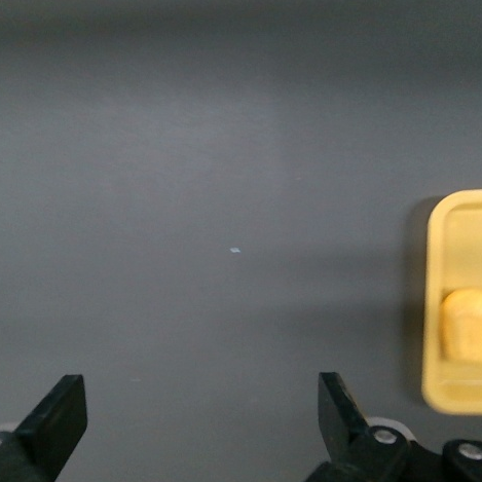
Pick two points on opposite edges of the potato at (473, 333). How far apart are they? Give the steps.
Actual size ≈ 8.3 cm
Edge pixels: (472, 363), (475, 289)
Size in pixels = sqrt((475 - 472)^2 + (363 - 289)^2) = 74 px
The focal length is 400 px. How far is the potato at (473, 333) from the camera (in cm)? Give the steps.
Depth = focal length * actual size / size in pixels = 400 * 8.3 / 74 = 44.9 cm
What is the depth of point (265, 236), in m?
0.488
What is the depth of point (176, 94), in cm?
47.0
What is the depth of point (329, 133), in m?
0.460
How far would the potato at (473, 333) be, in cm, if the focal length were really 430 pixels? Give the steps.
Depth = focal length * actual size / size in pixels = 430 * 8.3 / 74 = 48.2 cm
